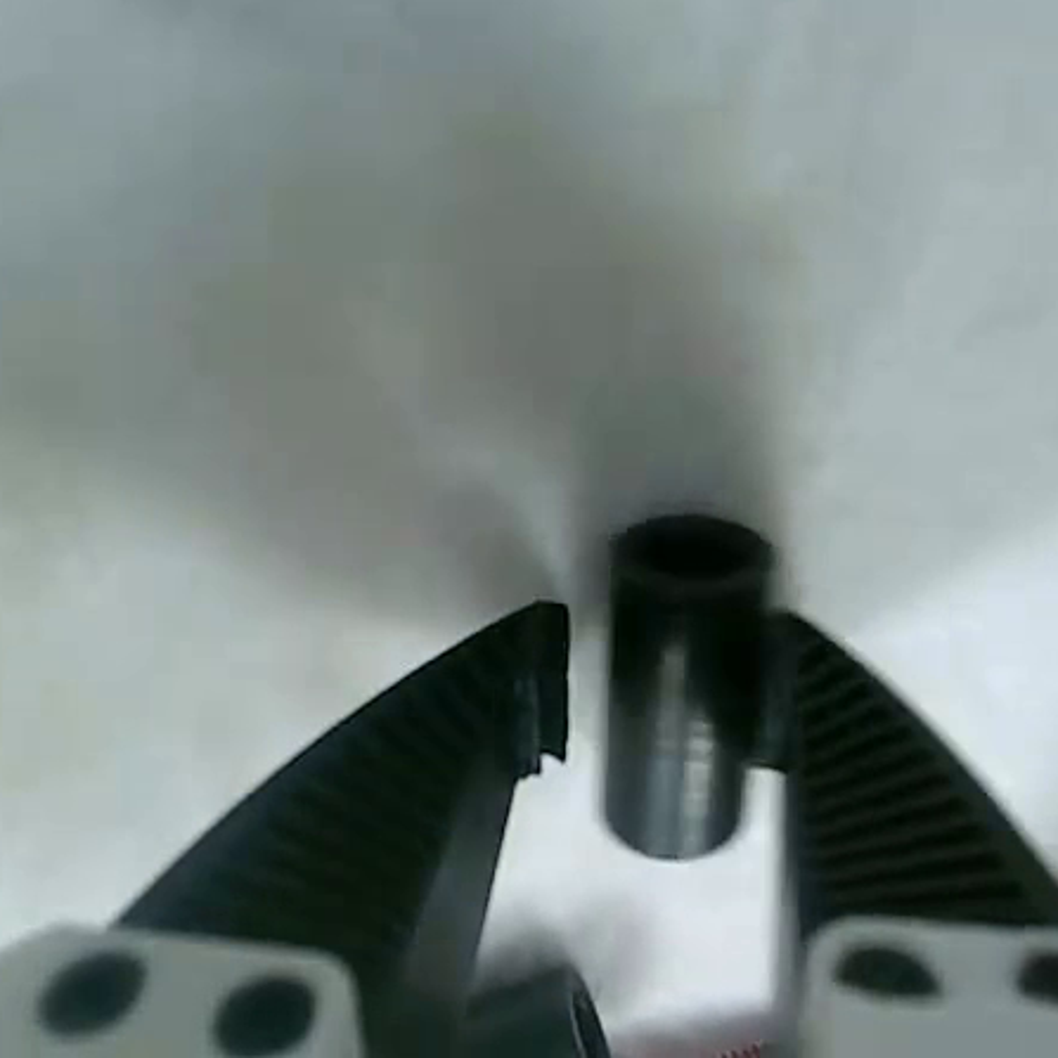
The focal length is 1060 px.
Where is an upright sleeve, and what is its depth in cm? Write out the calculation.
Location: (685, 706)
Endpoints: (688, 860), (696, 515)
Span in the image = sqrt((696 - 688)**2 + (860 - 515)**2) = 345 px
True span ~ 3.9 cm
Depth = focal length * true span / span in the image = 1060 * 3.9 / 345 = 12.0 cm
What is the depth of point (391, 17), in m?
0.10
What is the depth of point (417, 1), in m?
0.10
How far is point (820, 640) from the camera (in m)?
0.12
